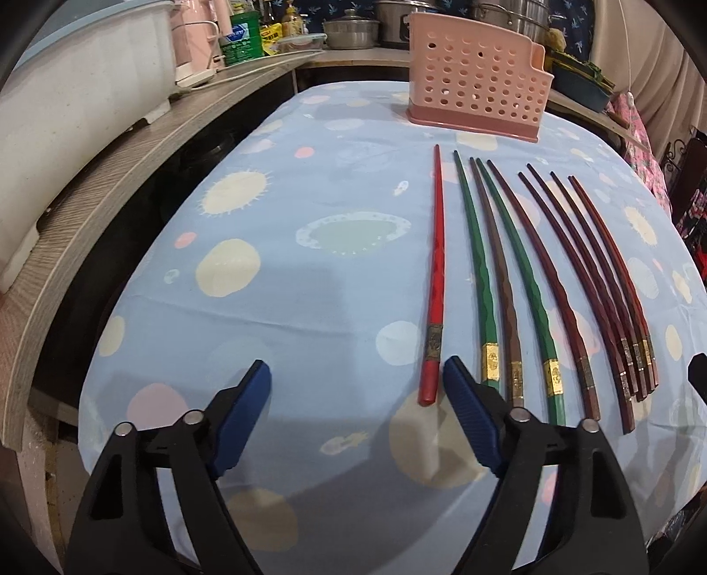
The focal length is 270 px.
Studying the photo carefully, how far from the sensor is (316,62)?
475 mm

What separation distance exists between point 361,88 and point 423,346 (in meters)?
0.462

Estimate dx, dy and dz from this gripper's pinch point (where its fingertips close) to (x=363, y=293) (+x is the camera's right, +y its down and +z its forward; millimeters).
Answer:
(5, -31, 18)

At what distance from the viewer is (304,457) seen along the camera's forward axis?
0.100 meters

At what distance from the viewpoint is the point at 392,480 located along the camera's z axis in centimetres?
9.3

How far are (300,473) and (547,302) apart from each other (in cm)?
16.4

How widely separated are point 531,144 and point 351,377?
1.129ft

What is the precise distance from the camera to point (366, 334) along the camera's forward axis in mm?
134

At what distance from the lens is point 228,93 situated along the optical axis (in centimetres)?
24.0

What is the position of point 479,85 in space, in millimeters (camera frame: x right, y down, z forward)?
(145, -233, 225)

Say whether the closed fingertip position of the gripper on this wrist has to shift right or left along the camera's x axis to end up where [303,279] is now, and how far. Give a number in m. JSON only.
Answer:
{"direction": "left", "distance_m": 0.029}

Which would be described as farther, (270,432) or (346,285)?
(346,285)

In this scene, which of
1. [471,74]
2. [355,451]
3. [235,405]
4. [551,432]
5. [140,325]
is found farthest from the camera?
[471,74]

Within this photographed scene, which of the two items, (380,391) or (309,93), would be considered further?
(309,93)

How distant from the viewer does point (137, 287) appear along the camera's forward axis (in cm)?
16.0

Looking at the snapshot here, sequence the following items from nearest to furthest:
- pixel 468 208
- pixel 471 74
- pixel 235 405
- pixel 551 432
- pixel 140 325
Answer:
pixel 551 432
pixel 235 405
pixel 140 325
pixel 468 208
pixel 471 74

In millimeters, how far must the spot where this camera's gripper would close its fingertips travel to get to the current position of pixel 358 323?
18

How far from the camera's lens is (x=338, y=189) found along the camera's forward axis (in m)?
0.203

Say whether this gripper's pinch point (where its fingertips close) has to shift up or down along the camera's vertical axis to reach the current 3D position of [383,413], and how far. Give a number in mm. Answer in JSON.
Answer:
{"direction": "down", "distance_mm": 22}

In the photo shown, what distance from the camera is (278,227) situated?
182 mm

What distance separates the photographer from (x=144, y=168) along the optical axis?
157mm

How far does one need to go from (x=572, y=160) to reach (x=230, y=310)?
1.370 feet

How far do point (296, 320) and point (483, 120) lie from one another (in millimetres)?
316

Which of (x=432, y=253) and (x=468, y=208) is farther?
(x=468, y=208)

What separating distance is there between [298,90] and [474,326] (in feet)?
2.261

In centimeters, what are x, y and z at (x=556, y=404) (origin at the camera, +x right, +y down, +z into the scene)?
(10.2, 5.9, 9.9)

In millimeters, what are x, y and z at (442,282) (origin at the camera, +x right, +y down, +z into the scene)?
(49, -2, 147)
